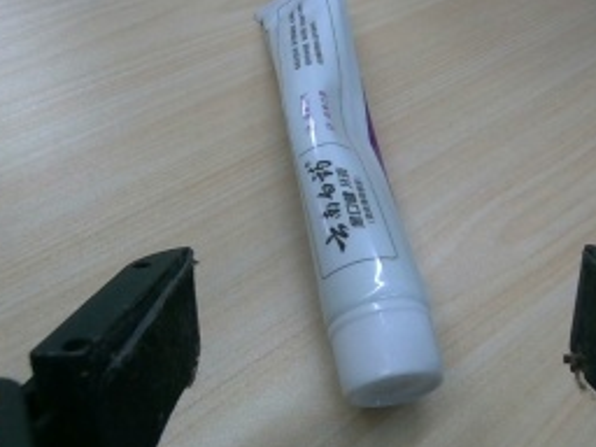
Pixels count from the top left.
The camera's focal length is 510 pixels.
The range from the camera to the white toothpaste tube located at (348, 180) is 15.2 cm.
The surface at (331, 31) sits 20.4 cm from the camera.
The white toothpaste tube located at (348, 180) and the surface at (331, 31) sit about 8.2 cm from each other.
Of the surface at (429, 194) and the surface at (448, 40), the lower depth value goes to the surface at (429, 194).
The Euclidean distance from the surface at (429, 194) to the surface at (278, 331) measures 7.8 cm.
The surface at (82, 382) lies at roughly 6.2 cm from the camera.
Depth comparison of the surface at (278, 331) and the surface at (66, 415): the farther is the surface at (278, 331).
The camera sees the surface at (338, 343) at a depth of 13.1 cm.
